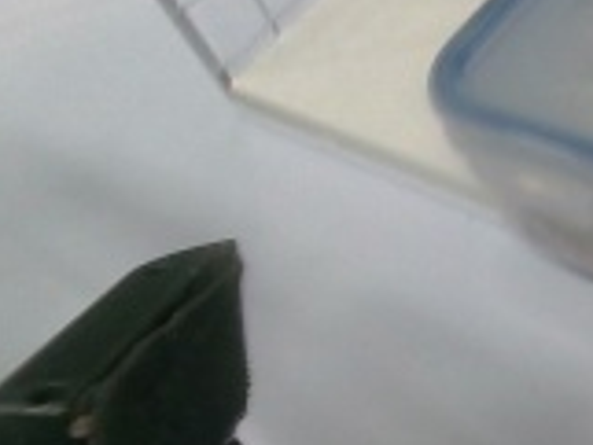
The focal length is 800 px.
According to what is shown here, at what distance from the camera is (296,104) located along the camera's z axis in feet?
0.901

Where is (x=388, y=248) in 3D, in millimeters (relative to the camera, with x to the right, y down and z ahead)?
(27, 8, 235)

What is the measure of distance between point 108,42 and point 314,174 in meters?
0.163

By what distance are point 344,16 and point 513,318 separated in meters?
0.144

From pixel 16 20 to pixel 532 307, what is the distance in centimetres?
33.8

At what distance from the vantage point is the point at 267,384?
0.730 ft

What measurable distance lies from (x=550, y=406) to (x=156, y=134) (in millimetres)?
198

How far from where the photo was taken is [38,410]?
0.226 ft

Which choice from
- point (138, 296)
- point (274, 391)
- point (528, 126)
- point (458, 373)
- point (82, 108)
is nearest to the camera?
point (138, 296)

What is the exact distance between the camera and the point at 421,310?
8.46 inches

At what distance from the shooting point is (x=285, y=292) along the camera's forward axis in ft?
0.793

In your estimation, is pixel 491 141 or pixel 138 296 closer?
pixel 138 296

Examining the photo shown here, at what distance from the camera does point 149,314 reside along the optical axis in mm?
82

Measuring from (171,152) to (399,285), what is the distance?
0.123 meters

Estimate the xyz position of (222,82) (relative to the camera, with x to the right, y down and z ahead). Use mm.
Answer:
(-25, -50, 303)

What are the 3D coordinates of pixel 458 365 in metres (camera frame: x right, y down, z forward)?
(0.041, 0.036, 0.198)

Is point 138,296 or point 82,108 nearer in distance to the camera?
point 138,296

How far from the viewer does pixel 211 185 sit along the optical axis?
291 mm

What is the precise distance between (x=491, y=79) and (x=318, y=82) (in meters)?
0.119

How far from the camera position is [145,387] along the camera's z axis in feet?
0.251

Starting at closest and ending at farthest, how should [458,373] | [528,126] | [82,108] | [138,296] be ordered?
[138,296] → [528,126] → [458,373] → [82,108]

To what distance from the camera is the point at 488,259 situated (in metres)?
0.215
